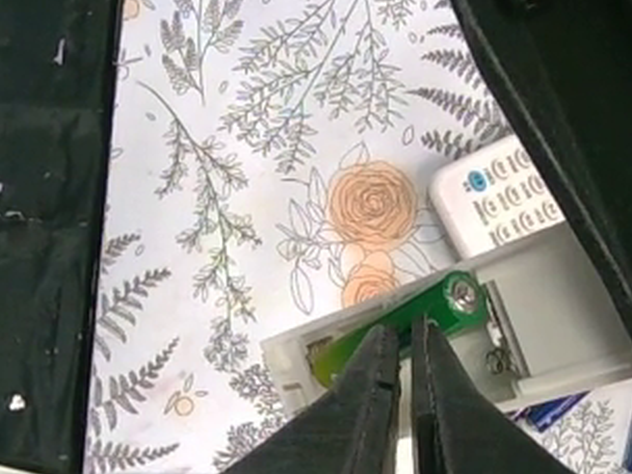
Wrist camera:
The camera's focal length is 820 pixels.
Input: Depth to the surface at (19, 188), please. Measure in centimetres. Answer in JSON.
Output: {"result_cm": 35.9}
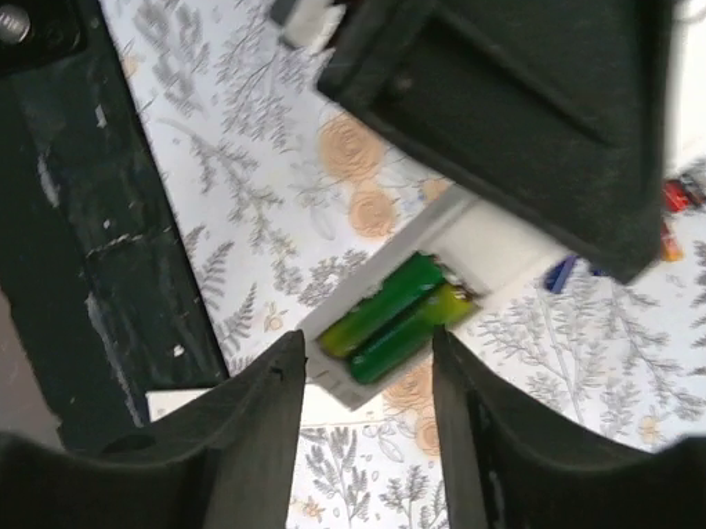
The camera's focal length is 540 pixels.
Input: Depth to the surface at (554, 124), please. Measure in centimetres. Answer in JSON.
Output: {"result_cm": 10.7}
